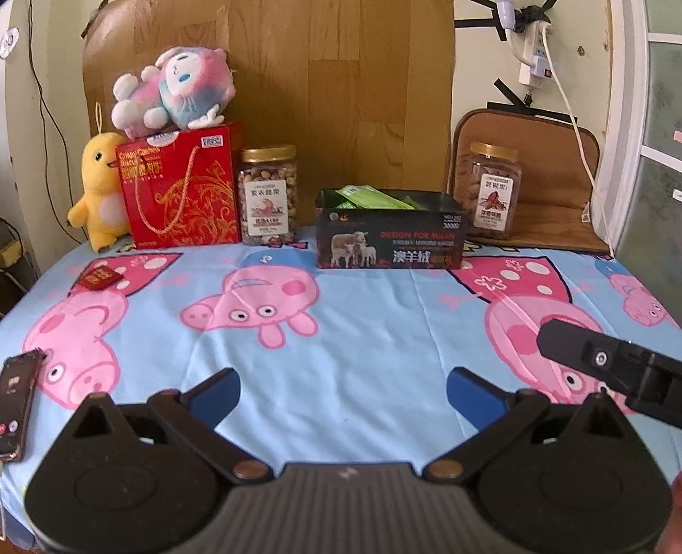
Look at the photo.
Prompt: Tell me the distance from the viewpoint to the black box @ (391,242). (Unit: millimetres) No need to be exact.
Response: approx. 423 millimetres

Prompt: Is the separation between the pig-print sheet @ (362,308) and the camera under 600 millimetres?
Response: yes

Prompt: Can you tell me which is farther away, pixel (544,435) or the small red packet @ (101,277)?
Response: the small red packet @ (101,277)

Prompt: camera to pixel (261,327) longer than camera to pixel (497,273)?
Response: no

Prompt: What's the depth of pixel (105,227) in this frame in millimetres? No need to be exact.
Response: approx. 494 millimetres

